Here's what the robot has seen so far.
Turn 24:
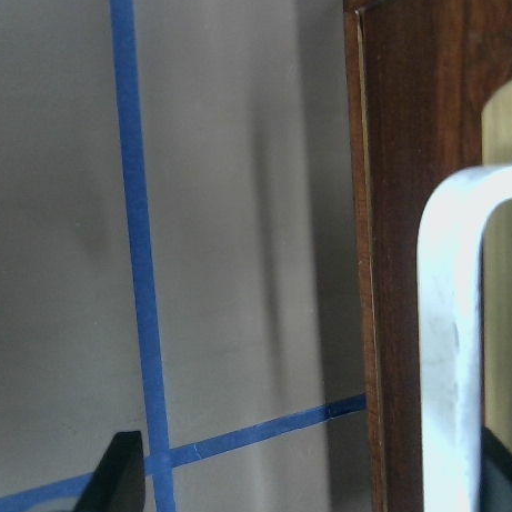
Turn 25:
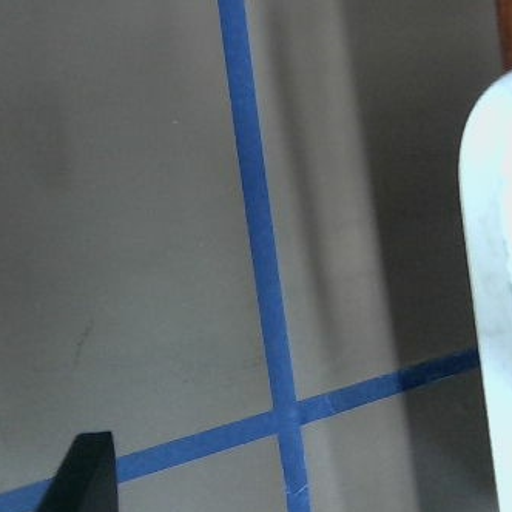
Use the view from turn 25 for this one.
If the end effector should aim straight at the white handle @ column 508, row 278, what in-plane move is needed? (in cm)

Just 3.1 cm right and 4.4 cm up.

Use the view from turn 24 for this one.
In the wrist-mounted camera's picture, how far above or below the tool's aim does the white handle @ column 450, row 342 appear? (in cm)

The white handle @ column 450, row 342 is 3.7 cm up.

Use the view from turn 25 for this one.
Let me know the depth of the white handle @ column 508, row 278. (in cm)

Roughly 13.2 cm.

